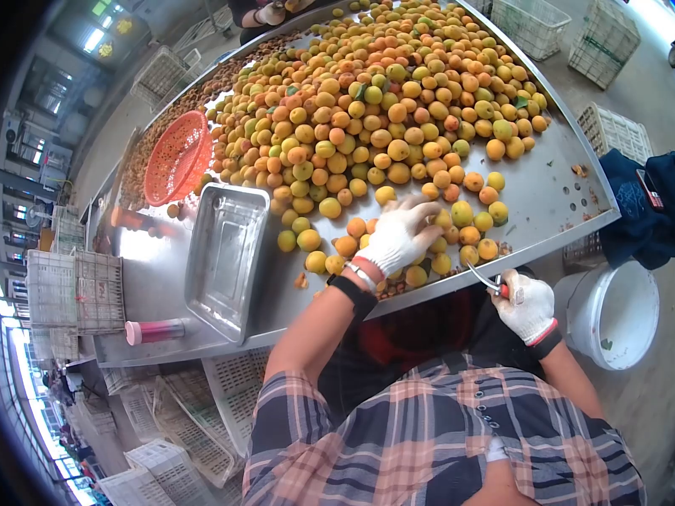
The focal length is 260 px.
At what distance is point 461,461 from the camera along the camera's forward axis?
0.144m

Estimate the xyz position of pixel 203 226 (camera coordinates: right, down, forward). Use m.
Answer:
(-0.366, -0.071, 0.630)

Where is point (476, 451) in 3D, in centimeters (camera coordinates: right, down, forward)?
(11.5, 17.5, 15.1)

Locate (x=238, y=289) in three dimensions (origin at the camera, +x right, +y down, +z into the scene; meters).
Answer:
(-0.242, 0.088, 0.592)

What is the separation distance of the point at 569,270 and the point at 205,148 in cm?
123.0

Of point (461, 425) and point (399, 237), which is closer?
point (461, 425)

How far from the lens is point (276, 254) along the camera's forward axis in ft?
2.002

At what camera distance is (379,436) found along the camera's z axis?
21.3 centimetres

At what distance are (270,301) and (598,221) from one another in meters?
0.772

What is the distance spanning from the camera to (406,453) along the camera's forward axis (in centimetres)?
17.5

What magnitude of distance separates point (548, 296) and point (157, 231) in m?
1.072

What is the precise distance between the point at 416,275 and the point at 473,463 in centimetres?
34.8

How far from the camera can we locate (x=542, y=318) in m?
0.290

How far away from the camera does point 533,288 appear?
0.992 ft

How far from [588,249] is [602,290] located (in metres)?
0.210

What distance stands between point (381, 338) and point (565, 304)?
1.863ft

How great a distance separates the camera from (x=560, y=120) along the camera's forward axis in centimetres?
37.5

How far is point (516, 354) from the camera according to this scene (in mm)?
324

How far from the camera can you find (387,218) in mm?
405
